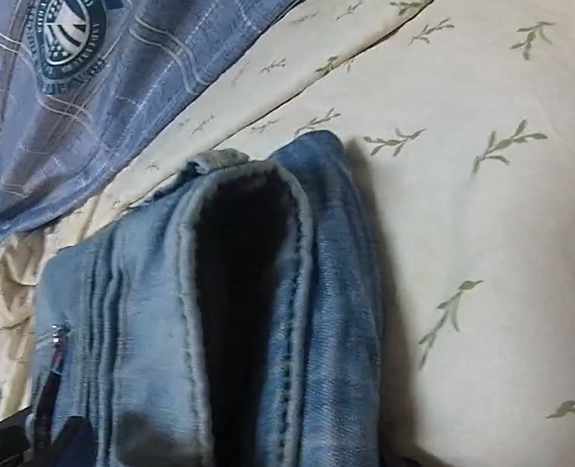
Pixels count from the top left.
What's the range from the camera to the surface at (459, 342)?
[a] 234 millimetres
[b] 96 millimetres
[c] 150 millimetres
b
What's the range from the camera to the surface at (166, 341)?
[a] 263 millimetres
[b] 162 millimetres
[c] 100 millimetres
c
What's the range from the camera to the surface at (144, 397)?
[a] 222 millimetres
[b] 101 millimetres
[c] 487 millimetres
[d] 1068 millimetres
b
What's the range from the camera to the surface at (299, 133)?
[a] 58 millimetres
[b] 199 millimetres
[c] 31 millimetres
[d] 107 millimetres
b
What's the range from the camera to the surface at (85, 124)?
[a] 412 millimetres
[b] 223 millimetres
a
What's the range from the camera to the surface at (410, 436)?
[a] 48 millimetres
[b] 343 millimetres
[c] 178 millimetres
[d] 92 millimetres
d
